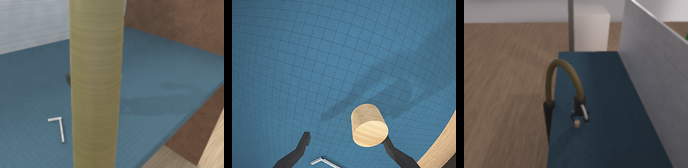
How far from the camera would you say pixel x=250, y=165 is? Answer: 0.200m.
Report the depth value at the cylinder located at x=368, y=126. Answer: 0.098m.
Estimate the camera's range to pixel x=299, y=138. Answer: 0.147m.
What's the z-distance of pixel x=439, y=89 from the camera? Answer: 0.123m.
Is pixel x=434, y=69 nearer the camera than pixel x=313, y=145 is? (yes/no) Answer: Yes.
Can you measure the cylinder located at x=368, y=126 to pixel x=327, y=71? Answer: 0.067m.
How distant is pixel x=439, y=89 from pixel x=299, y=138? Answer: 0.214m.
